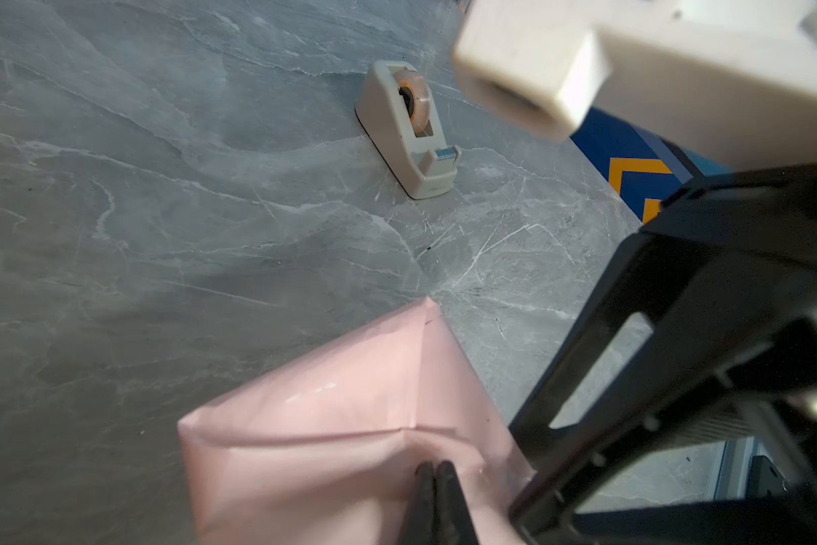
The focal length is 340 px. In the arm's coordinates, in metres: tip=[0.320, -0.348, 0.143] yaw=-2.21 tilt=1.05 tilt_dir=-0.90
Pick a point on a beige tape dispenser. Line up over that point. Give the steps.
Beige tape dispenser: at (411, 130)
Where the gripper would land: (338, 494)
Error right in the image ≈ 0.021 m
Error up in the image ≈ 0.267 m
Image right, in the arm's axes = (cos(yaw), sin(yaw)) = (cos(-2.21), sin(-2.21)) = (-0.597, -0.803)
Image up, in the arm's axes = (-sin(yaw), cos(yaw)) = (0.803, -0.597)
Move = error right × image right + error up × image up = 0.021 × (-0.597, -0.803) + 0.267 × (0.803, -0.597) = (0.202, -0.176) m
Target = tip + move = (0.320, -0.348) + (0.202, -0.176) = (0.522, -0.524) m
Length of the move = √(0.202² + (-0.176)²) = 0.268 m
Lined up already (within 0.02 m)? 0.268 ≥ 0.02, so no
